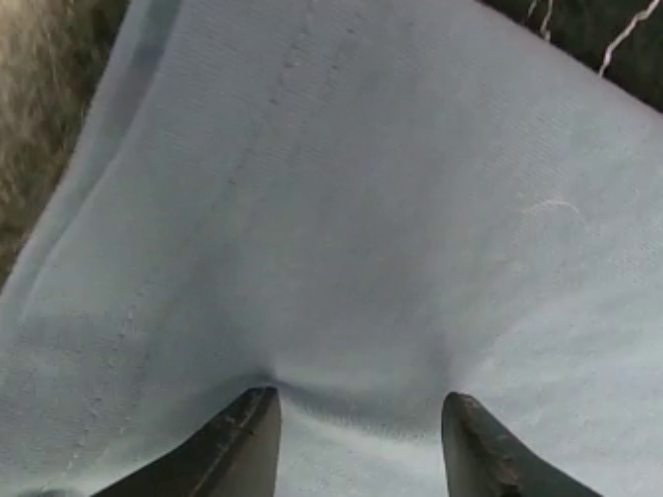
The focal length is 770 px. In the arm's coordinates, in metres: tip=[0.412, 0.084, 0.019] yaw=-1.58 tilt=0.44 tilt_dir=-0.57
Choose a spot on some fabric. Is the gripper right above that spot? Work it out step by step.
Fabric: at (347, 193)
Going straight down, the gripper lands at: (352, 402)
Error right in the image: about -0.002 m
Error up in the image: about 0.044 m
Image right, in the arm's axes = (cos(yaw), sin(yaw)) = (cos(-1.58), sin(-1.58)) = (-0.009, -1.000)
Image up, in the arm's axes = (-sin(yaw), cos(yaw)) = (1.000, -0.009)
Move = error right * image right + error up * image up = -0.002 * (-0.009, -1.000) + 0.044 * (1.000, -0.009) = (0.044, 0.002) m
New position = tip + move = (0.412, 0.084) + (0.044, 0.002) = (0.456, 0.086) m
Distance to move = sqrt(0.044^2 + 0.002^2) = 0.044 m
Lined up (within 0.02 m)? 0.044 >= 0.02, so no
